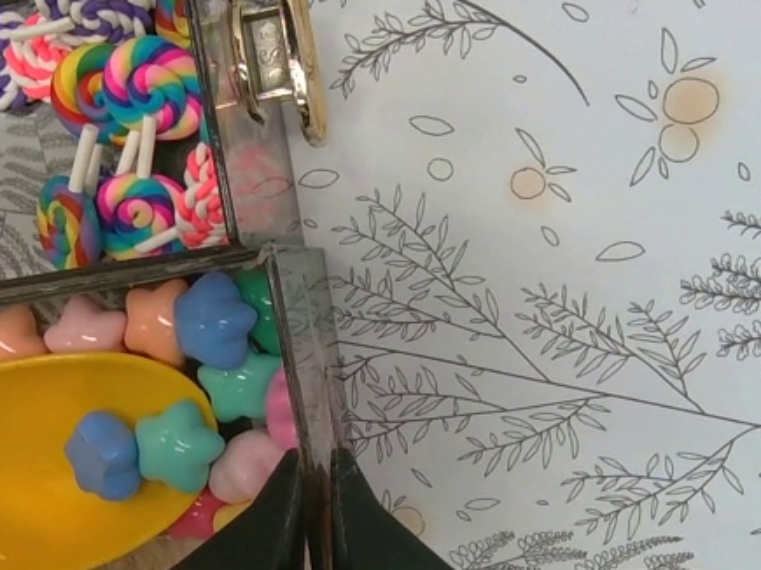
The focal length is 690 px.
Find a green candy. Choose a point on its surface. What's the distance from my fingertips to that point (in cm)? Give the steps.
Where the fingertips would meet: at (317, 463), depth ≈ 14.9 cm
Green candy: at (177, 444), depth ≈ 16.2 cm
Forward = object depth - fingertip depth = 16.2 - 14.9 = 1.3 cm
Right of the fingertips ≈ -3.3 cm
Down from the fingertips ≈ -0.3 cm
Distance = √(forward² + right² + down²) = √(1.3² + (-3.3)² + (-0.3)²) = 3.6 cm
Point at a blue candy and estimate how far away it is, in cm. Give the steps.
Position in the image: (100, 450)
Opposite edges: (87, 414), (122, 498)
Size in the image = √((122 - 87)² + (498 - 414)²) = 91 px
True size ≈ 2.2 cm
Depth = focal length · true size / size in the image = 690 · 2.2 / 91 = 16.7 cm
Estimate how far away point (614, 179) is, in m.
0.171
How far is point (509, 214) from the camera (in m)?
0.177
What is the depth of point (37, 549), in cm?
18.1
